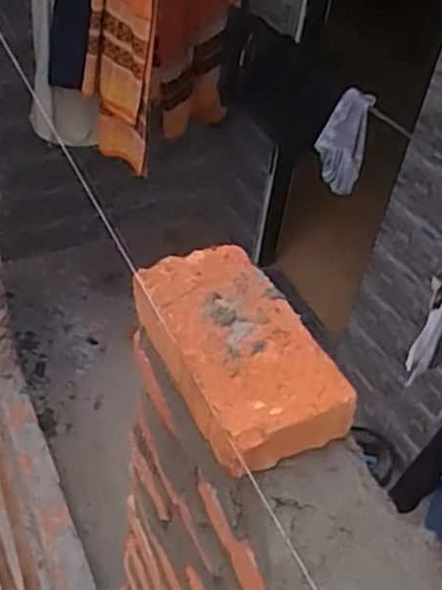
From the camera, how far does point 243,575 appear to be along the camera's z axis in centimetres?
49.8

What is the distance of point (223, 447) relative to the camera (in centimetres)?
47.4

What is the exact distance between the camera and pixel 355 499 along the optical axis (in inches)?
18.67

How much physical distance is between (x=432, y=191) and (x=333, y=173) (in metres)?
0.711

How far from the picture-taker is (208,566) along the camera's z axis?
22.67 inches

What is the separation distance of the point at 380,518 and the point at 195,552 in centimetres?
20.3

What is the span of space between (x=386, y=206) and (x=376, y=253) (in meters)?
0.189

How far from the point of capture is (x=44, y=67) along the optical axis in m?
2.564

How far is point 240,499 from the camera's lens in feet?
1.585

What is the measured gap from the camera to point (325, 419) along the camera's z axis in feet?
1.587

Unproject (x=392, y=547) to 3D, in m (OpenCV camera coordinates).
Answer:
(0.109, 0.165, 0.458)

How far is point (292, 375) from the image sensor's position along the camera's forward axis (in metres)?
0.499

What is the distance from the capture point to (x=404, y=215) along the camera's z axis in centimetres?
256.5

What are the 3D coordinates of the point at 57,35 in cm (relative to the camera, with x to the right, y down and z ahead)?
(-57.8, -89.9, 244.2)

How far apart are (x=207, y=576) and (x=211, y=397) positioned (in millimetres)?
202

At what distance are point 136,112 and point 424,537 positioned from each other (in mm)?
2147

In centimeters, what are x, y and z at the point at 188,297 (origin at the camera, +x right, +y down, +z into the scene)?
(-2.8, 0.3, 55.1)
